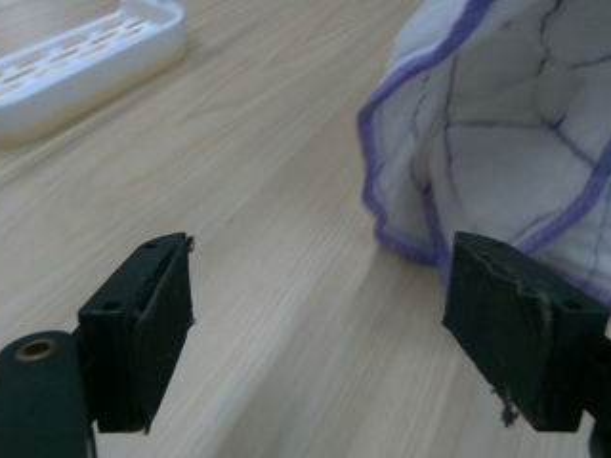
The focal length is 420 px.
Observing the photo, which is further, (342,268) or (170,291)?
(342,268)

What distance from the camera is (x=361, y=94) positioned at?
283 mm

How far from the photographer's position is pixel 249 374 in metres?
0.151

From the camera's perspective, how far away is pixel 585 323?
0.067 m

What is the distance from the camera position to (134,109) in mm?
247

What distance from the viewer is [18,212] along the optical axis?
187 millimetres

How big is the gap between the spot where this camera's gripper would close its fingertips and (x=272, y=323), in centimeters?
6.3

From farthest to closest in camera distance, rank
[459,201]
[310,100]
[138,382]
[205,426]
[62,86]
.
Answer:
1. [310,100]
2. [62,86]
3. [459,201]
4. [205,426]
5. [138,382]

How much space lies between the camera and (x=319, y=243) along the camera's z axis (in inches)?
7.67

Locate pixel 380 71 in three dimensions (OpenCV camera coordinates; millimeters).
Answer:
(55, -115, 305)

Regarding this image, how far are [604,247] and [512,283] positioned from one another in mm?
169

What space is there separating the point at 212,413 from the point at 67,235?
105mm

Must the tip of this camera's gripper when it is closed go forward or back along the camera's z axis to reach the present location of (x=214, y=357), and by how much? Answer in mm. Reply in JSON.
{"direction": "forward", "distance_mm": 40}

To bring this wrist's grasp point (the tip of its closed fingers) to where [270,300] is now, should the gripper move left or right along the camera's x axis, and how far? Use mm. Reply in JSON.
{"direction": "left", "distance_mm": 19}

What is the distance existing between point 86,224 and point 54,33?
203 millimetres

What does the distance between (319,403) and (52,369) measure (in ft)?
0.351

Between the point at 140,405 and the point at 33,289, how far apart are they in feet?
0.416

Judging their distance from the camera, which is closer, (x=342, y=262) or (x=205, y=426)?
(x=205, y=426)

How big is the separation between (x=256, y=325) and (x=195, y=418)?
0.041m

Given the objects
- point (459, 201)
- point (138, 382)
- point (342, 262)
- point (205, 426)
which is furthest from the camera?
point (342, 262)

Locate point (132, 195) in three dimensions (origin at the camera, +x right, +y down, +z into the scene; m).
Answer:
(-0.086, -0.017, 0.202)

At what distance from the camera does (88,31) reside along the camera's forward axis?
0.278 metres

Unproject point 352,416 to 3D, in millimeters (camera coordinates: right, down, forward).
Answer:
(16, 66, 146)

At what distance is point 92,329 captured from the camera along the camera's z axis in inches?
2.55

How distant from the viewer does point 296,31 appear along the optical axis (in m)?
0.335

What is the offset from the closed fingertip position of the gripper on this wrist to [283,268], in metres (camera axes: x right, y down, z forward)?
(-0.014, 0.010, 0.070)
